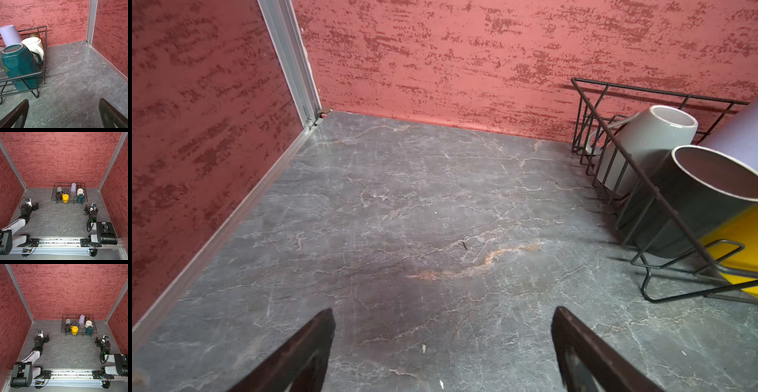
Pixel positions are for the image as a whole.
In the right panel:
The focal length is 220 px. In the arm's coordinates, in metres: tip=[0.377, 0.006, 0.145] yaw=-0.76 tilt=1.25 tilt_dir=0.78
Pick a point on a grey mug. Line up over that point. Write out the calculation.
Grey mug: at (647, 142)
Spot straight below the gripper: (425, 377)
Error right in the image ≈ 0.271 m
Error up in the image ≈ 0.212 m
Image right, in the arm's axes = (cos(yaw), sin(yaw)) = (cos(-0.76), sin(-0.76)) = (0.725, -0.689)
Image up, in the arm's axes = (-sin(yaw), cos(yaw)) = (0.689, 0.725)
Move = error right * image right + error up * image up = 0.271 * (0.725, -0.689) + 0.212 * (0.689, 0.725) = (0.343, -0.033) m
Goal = tip + move = (0.377, 0.006) + (0.343, -0.033) = (0.720, -0.027) m
Distance to move = sqrt(0.343^2 + (-0.033)^2) = 0.345 m
Lined up before the move (within 0.02 m)? 0.345 >= 0.02, so no
